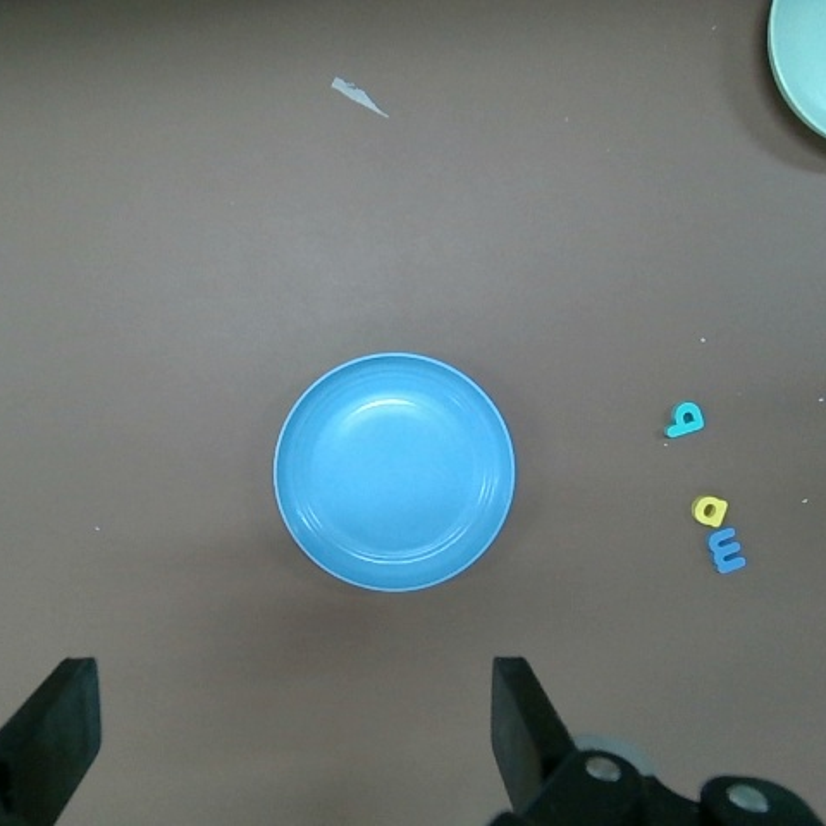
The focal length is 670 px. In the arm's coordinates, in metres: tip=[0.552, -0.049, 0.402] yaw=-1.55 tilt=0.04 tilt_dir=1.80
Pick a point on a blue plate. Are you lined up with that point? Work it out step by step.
Blue plate: at (393, 465)
Where the gripper would land: (345, 448)
Gap right in the picture ~ 0.040 m
Gap up in the picture ~ -0.015 m
Picture right, in the arm's axes = (cos(yaw), sin(yaw)) = (cos(-1.55), sin(-1.55)) = (0.021, -1.000)
Picture up, in the arm's axes = (-sin(yaw), cos(yaw)) = (1.000, 0.021)
Move = gap right * picture right + gap up * picture up = 0.040 * (0.021, -1.000) + (-0.015) * (1.000, 0.021) = (-0.014, -0.040) m
Target = tip + move = (0.552, -0.049) + (-0.014, -0.040) = (0.538, -0.089) m
Distance to move = sqrt((-0.014)**2 + (-0.040)**2) = 0.042 m
Lined up (within 0.02 m)? 0.042 >= 0.02, so no
